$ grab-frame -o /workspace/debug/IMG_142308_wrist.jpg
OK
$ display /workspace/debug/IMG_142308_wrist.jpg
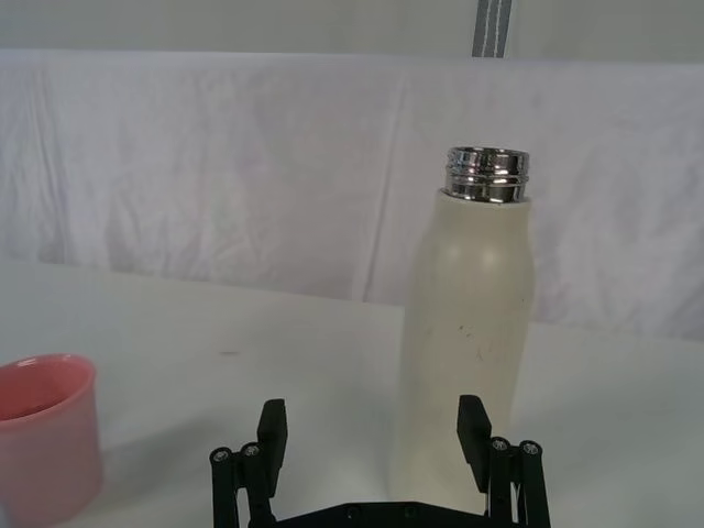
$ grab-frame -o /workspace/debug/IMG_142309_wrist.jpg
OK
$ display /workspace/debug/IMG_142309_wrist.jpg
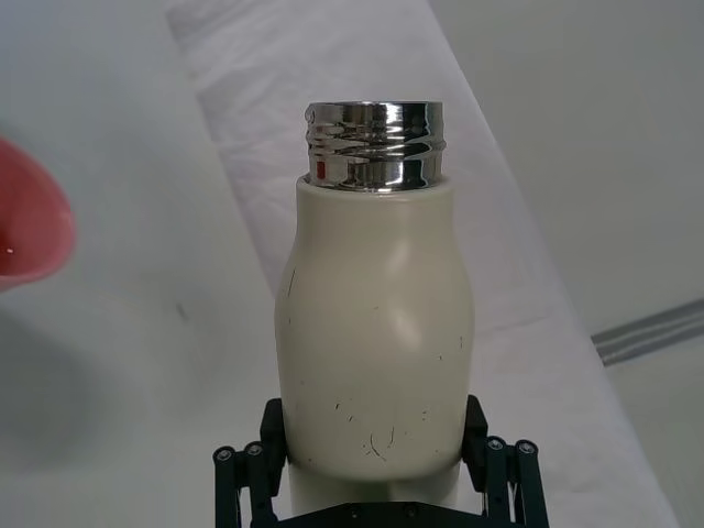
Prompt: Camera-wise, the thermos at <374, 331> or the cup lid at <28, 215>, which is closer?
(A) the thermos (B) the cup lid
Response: (A)

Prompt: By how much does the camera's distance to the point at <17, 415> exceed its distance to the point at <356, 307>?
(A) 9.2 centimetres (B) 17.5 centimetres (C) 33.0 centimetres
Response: (A)

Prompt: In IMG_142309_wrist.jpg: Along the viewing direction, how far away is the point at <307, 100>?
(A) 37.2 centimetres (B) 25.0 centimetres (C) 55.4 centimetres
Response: (C)

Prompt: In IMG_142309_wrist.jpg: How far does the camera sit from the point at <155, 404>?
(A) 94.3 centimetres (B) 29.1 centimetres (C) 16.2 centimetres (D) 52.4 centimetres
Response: (B)

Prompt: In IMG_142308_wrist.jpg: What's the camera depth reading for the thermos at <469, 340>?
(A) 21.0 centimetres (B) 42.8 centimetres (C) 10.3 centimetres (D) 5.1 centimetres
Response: (A)

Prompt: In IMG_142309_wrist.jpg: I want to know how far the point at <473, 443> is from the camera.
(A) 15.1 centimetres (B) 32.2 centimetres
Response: (A)

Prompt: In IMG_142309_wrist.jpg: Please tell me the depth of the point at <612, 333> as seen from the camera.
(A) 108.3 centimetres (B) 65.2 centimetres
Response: (B)

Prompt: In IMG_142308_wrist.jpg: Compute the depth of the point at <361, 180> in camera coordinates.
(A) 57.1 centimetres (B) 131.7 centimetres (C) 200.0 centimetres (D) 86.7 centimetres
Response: (A)

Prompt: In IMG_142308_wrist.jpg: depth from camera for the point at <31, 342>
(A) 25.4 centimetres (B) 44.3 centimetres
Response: (B)

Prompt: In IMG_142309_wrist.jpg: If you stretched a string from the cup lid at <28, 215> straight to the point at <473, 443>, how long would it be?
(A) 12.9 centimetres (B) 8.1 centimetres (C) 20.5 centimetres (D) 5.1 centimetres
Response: (C)

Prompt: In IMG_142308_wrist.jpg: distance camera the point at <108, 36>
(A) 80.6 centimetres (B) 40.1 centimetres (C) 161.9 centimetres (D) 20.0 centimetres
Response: (A)

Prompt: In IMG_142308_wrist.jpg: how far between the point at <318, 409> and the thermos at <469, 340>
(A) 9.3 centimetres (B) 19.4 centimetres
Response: (B)

